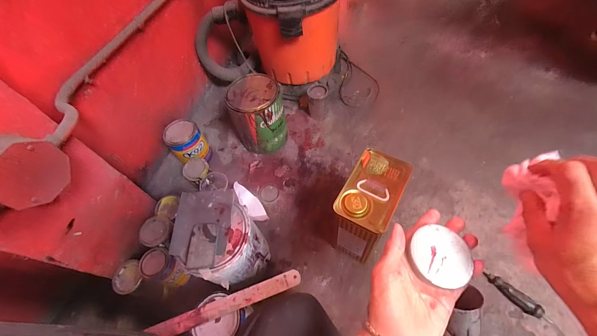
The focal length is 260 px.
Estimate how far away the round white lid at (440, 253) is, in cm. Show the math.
Opposite edges: (407, 256), (472, 256)
Real span ≈ 8.0 cm
Apparent span = 472 - 407 = 65 px
Distance from the camera = focal length × real span / apparent span = 260 × 8.0 / 65 = 32.0 cm
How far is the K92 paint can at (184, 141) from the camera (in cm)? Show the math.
Opposite edges: (176, 120), (206, 160)
Real span ≈ 16.2 cm
Apparent span = √((206 - 176)² + (160 - 120)²) = 50 px
Distance from the camera = focal length × real span / apparent span = 260 × 16.2 / 50 = 84.2 cm
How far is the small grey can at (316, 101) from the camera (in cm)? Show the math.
Opposite edges: (319, 83), (315, 120)
Real span ≈ 12.8 cm
Apparent span = √((319 - 315)² + (120 - 83)²) = 37 px
Distance from the camera = focal length × real span / apparent span = 260 × 12.8 / 37 = 89.9 cm
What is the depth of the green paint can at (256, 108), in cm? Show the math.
Opposite edges: (257, 73), (257, 153)
Real span ≈ 25.7 cm
Apparent span = 153 - 73 = 80 px
Distance from the camera = focal length × real span / apparent span = 260 × 25.7 / 80 = 83.5 cm
